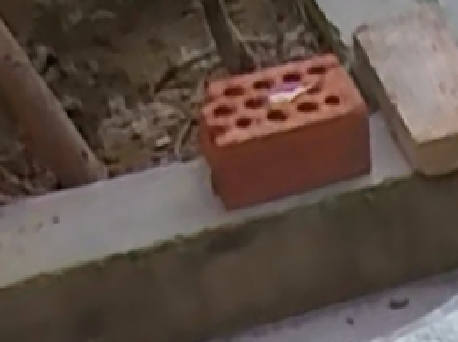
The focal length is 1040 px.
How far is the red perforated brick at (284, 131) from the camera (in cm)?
105.4
